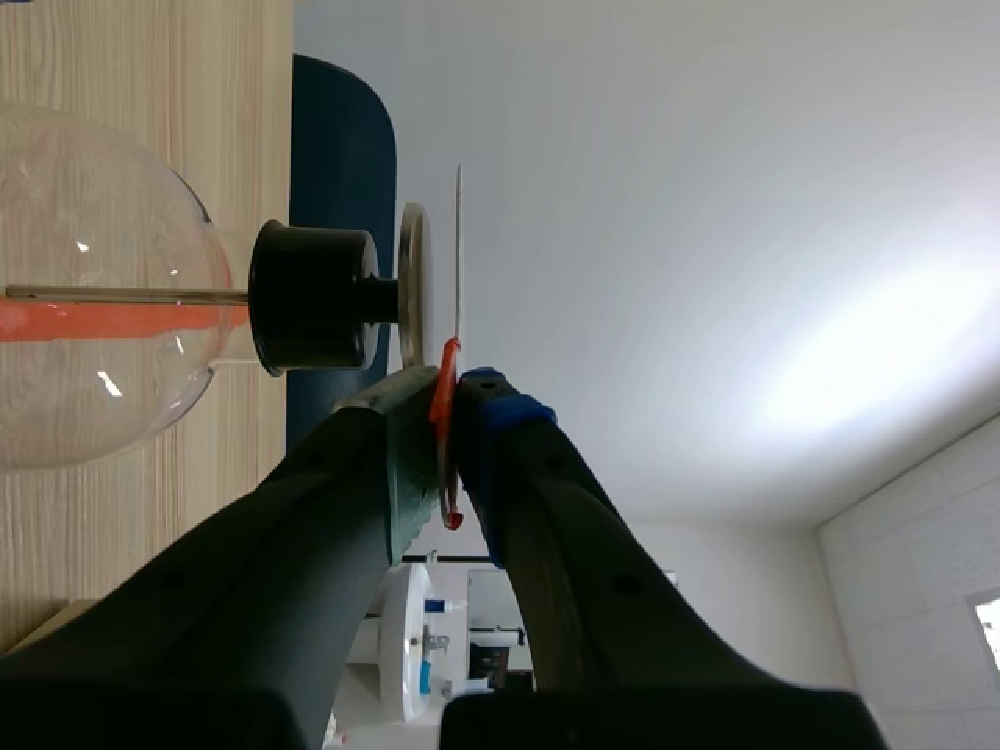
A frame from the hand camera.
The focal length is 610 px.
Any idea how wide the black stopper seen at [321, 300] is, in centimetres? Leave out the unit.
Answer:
3.5
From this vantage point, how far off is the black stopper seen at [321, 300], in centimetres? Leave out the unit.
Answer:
14.5
